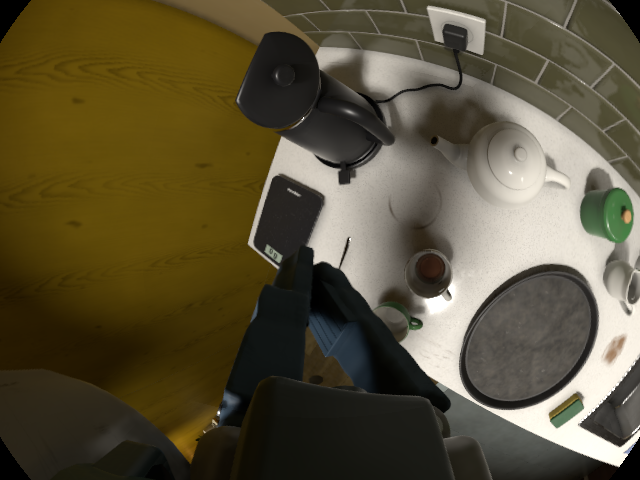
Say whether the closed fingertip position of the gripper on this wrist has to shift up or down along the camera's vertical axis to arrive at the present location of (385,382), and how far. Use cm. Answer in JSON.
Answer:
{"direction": "down", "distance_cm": 3.8}

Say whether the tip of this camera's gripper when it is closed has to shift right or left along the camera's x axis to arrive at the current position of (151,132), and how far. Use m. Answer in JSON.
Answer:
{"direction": "left", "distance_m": 0.458}

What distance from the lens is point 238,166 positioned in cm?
78.4

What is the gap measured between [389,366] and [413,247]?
0.380 metres

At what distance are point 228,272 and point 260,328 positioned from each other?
1075 millimetres

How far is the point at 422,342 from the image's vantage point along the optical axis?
42.9cm

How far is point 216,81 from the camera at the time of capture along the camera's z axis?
1.705 ft

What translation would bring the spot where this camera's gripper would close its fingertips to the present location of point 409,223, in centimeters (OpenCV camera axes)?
(18.4, -5.2, 27.0)

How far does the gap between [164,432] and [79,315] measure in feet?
5.687

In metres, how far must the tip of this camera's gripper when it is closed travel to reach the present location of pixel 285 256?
0.434

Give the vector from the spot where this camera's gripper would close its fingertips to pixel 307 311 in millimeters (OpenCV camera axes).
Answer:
(3, 8, -65)

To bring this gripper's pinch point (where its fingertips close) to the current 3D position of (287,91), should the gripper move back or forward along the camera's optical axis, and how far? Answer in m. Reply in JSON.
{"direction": "forward", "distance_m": 0.063}

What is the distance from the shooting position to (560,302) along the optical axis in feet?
0.825

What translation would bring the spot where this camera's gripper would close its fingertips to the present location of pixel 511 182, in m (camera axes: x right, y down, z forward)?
(0.262, -0.096, 0.068)

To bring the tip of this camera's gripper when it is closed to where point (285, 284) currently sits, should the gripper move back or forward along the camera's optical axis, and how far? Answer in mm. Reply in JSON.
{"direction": "back", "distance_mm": 44}

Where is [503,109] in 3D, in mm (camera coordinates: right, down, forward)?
(348, -247, 278)

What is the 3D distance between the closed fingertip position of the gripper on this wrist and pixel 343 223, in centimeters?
35.7

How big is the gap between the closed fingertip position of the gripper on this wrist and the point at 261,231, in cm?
48.8

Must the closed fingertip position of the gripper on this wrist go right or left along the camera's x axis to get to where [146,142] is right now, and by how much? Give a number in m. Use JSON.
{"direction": "left", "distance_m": 0.474}

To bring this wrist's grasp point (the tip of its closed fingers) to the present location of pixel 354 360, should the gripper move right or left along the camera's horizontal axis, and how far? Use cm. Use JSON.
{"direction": "right", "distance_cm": 2.4}
